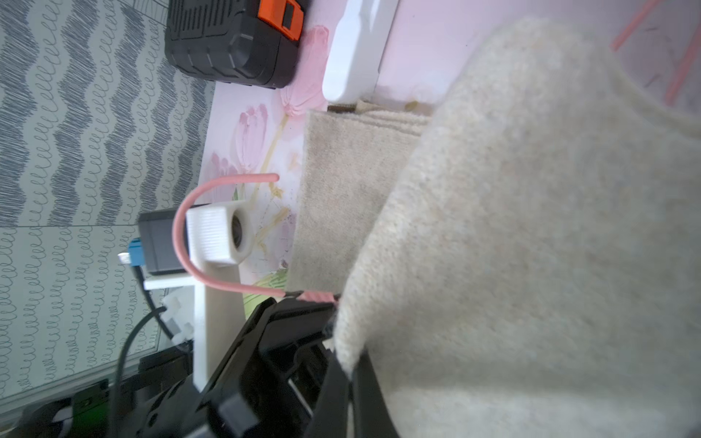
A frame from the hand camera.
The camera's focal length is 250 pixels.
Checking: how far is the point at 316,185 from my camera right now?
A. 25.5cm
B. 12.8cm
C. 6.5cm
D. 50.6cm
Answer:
A
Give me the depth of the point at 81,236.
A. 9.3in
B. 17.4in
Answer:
B
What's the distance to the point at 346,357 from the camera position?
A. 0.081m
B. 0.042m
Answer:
A
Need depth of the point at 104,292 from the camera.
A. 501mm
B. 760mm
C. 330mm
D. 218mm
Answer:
A
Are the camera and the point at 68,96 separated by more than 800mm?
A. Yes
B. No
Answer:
B
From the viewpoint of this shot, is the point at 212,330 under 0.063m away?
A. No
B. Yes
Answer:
A
